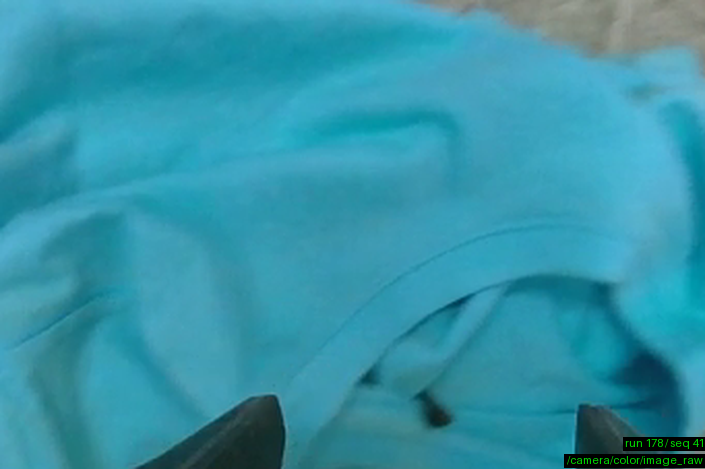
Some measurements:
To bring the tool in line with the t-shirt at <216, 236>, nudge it left.
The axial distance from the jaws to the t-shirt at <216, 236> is 0.091 m.
